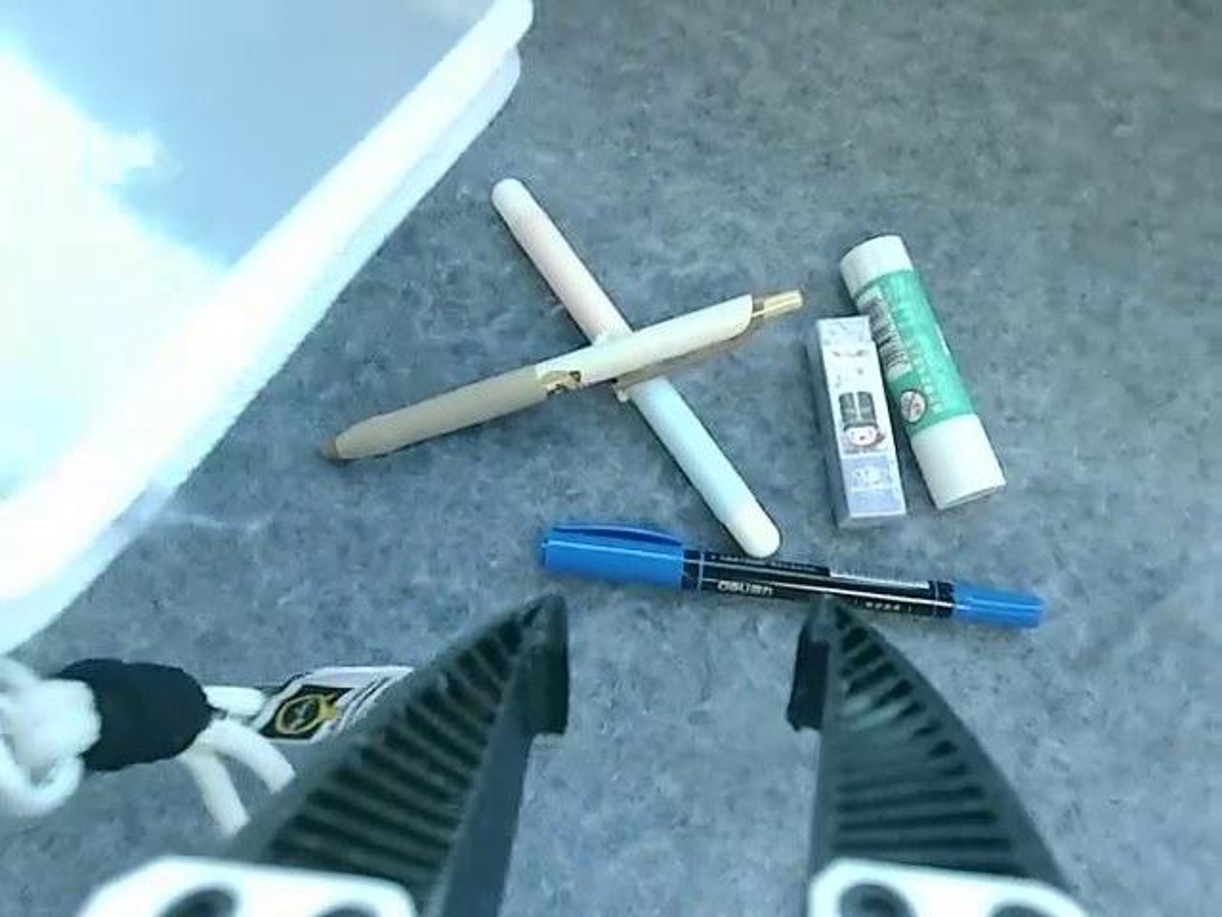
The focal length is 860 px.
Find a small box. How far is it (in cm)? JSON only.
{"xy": [856, 421], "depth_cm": 24.4}
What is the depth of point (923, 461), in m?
0.246
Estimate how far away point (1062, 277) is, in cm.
27.6
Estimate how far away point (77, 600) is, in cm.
24.1
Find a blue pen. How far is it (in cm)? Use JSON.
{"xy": [783, 577], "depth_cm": 23.7}
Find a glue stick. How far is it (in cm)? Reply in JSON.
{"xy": [928, 371], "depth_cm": 24.6}
